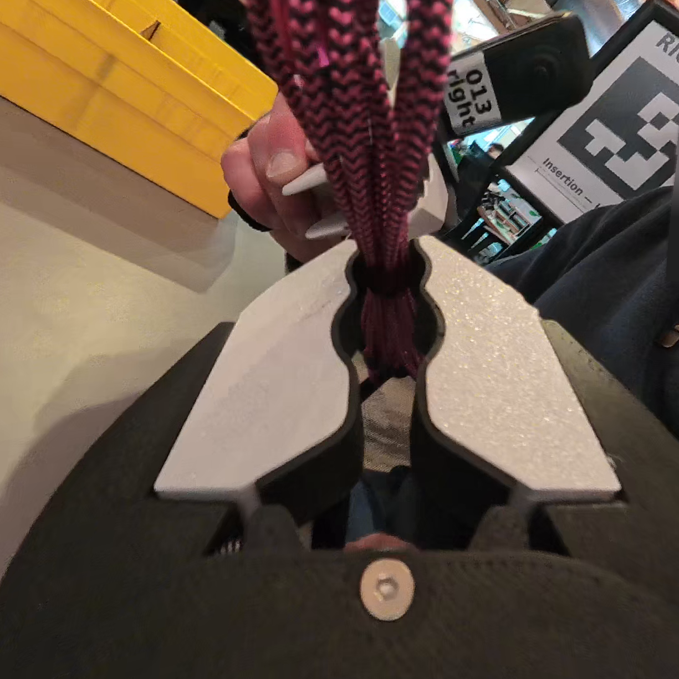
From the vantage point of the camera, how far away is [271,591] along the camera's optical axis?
0.178ft

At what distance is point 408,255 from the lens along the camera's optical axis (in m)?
0.115

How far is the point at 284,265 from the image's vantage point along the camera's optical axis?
0.454 meters

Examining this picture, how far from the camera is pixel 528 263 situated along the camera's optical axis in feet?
1.421

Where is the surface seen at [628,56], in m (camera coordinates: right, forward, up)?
(0.404, 0.526, 0.397)

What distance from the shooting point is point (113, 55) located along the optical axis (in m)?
0.317

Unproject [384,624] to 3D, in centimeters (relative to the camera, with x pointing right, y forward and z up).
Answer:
(0.5, 5.1, -2.9)

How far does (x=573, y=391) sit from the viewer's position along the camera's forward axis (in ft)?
0.246

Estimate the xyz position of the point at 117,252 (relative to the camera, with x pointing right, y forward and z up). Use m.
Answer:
(-0.144, 0.312, 0.063)

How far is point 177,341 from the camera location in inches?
11.61

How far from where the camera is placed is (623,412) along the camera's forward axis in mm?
71

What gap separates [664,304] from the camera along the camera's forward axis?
0.291m
